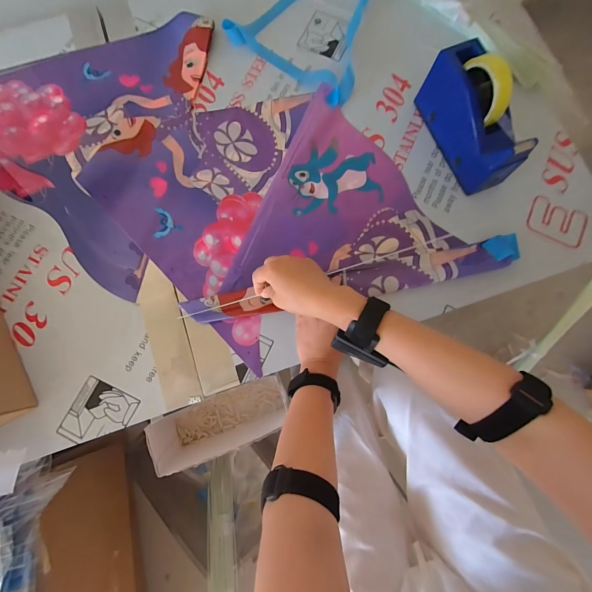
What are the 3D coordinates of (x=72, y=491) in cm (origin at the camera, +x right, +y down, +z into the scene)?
(-47.4, 41.3, 60.6)

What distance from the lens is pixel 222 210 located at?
1.596ft

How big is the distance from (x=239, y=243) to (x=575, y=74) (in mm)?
1730

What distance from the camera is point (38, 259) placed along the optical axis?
0.47m

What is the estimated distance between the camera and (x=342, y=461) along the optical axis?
39.7 cm

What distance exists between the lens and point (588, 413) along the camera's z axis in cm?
87.2

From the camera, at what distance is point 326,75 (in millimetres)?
519

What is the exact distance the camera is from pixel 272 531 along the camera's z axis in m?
0.21

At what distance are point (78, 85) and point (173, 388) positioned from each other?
1.898 feet

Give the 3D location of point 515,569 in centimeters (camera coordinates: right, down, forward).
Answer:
(23.7, 29.5, 30.8)

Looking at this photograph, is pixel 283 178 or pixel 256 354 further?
pixel 283 178

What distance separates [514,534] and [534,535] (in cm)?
2.8

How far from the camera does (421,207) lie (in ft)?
1.60

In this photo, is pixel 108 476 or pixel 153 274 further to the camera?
pixel 108 476

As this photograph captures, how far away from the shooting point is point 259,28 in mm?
553

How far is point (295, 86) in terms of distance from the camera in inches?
20.83

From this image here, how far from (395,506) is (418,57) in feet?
2.50

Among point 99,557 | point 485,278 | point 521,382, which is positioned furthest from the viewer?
point 99,557

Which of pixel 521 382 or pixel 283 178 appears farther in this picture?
pixel 283 178

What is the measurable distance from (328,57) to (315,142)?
19.0 cm

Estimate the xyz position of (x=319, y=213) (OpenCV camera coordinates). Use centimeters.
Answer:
(3.9, -13.9, 48.2)

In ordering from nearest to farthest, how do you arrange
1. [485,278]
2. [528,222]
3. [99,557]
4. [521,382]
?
[521,382] → [485,278] → [528,222] → [99,557]

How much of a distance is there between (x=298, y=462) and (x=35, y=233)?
0.56 m
